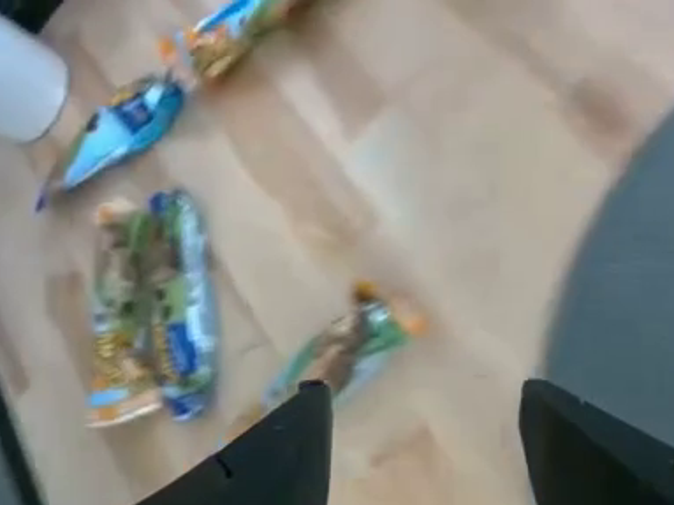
The orange-green bar seen at [344, 345]: how far in front of the fingers, along the direction the hand points? Spell it out.
Answer: fourteen centimetres
Figure out whether the orange-green bar seen at [344, 345] lies left or right of the hand.
Answer: left
